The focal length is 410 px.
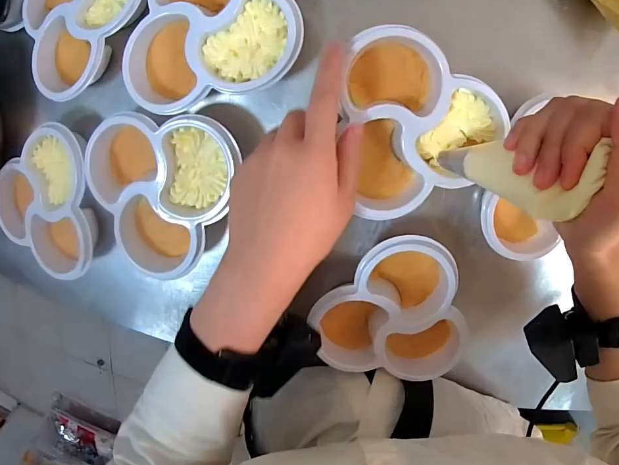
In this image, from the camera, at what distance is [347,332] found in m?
0.377

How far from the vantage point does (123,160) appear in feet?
1.121

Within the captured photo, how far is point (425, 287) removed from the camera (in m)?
0.350

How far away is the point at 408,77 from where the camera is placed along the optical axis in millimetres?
295

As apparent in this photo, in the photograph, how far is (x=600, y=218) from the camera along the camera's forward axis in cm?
15.9

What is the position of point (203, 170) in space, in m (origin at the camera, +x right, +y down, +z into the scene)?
(-0.088, -0.049, 0.320)

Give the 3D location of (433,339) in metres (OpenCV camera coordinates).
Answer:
(0.116, 0.103, 0.367)

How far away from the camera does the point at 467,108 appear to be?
11.22 inches

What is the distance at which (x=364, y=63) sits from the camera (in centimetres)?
29.2

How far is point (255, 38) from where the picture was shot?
0.280 metres

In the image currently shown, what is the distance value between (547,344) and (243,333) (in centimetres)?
19.4

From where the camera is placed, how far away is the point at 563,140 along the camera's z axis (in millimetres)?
169

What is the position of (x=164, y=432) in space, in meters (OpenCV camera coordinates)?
(-0.110, 0.134, 0.246)

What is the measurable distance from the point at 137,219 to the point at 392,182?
0.233 metres
